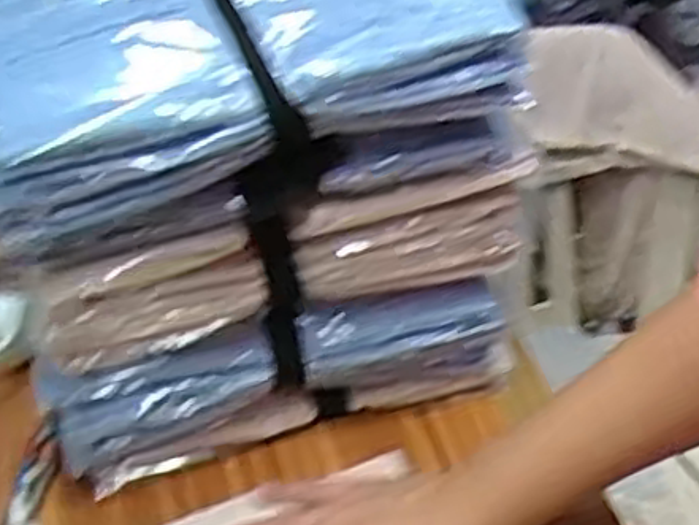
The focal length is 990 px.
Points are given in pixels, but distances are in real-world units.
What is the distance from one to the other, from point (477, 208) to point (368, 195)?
2.40 inches

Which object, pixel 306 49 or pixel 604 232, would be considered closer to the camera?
pixel 306 49

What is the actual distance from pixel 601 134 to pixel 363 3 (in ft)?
2.402

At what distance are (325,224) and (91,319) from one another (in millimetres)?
124

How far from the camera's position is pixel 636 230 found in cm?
128.9

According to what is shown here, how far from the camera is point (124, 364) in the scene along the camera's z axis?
51.2cm

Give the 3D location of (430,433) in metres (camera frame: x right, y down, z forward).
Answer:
(0.049, 0.105, 0.604)

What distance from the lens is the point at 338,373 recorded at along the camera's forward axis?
0.563 metres

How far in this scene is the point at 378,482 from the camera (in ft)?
1.741

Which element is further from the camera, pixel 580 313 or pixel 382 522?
pixel 580 313

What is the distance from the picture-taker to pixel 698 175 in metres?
1.185

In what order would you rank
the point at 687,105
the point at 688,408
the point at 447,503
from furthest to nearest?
the point at 687,105, the point at 447,503, the point at 688,408

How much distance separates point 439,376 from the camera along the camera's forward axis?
0.589 m

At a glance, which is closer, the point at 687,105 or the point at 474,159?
the point at 474,159

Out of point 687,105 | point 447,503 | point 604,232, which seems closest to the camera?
point 447,503

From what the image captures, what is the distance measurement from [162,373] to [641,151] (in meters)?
0.798

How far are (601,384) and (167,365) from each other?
0.731ft

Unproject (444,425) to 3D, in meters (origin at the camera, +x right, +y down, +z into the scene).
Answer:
(0.058, 0.100, 0.606)

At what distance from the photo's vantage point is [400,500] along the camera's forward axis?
50.9cm

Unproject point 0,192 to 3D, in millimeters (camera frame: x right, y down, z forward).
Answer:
(-148, -30, 419)

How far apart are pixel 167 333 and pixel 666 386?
0.243m

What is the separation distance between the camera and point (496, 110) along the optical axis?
1.557ft

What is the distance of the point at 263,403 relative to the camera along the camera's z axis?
569 mm
